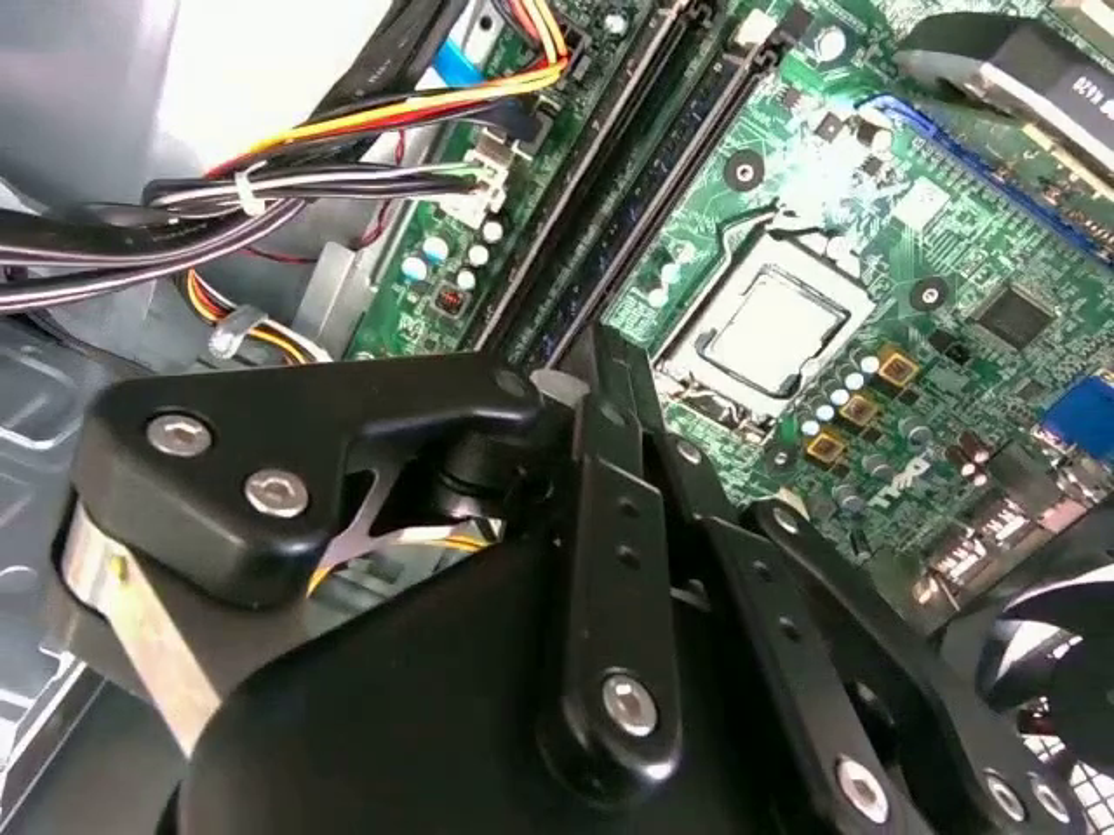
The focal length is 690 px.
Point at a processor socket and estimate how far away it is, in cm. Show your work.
Location: (778, 312)
Edges: (713, 391), (822, 260)
Size in pixels = √((822 − 713)² + (391 − 260)²) = 170 px
Actual size ≈ 5.4 cm
Depth = focal length × actual size / size in pixels = 690 × 5.4 / 170 = 21.9 cm
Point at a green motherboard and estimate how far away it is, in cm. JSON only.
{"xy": [984, 308], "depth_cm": 22.3}
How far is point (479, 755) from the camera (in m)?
0.061
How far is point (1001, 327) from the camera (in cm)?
22.4
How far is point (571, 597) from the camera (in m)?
0.074
